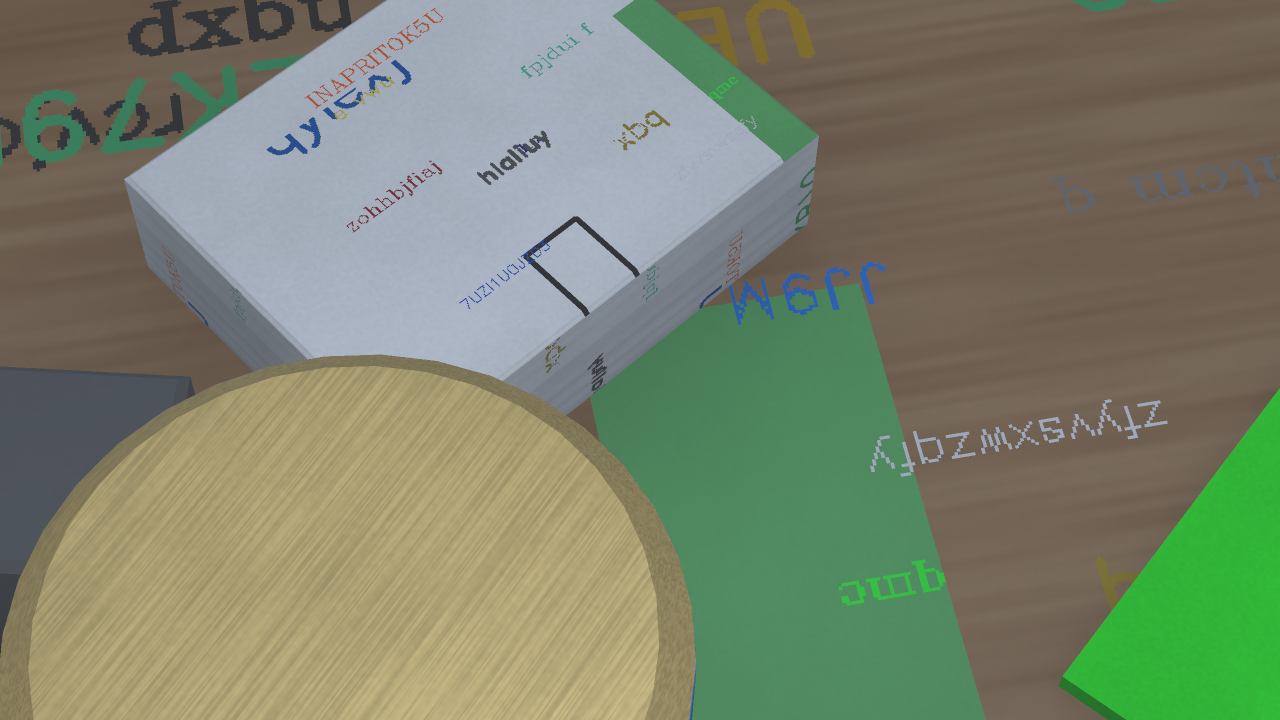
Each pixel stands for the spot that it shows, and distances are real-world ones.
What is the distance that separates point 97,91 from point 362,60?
0.191 ft

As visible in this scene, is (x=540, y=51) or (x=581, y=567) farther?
(x=540, y=51)

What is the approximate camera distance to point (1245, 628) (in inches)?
14.79

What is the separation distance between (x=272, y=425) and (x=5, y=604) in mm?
103

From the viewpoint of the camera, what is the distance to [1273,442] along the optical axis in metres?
0.393

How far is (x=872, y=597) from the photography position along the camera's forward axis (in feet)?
1.251

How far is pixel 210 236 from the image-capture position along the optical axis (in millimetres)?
383

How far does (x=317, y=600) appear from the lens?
258 millimetres

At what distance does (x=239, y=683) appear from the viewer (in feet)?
0.829

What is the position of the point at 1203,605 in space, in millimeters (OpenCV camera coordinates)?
(87, 38, 378)

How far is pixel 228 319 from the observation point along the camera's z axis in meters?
0.393

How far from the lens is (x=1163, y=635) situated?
37.5cm

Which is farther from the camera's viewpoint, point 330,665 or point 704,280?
point 704,280

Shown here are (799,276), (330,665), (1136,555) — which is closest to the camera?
(330,665)

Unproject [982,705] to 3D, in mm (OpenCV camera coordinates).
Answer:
(52, 53, 372)

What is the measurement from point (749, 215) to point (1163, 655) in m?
0.096

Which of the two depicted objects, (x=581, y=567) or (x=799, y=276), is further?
(x=799, y=276)

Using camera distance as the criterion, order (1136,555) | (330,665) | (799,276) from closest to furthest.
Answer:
(330,665), (1136,555), (799,276)

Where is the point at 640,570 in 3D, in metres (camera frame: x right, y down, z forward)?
(0.000, 0.023, 0.260)

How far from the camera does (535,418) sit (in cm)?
27.0

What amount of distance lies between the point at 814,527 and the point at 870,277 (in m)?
0.049

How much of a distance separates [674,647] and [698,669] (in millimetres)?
118

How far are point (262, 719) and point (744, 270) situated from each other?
0.178m
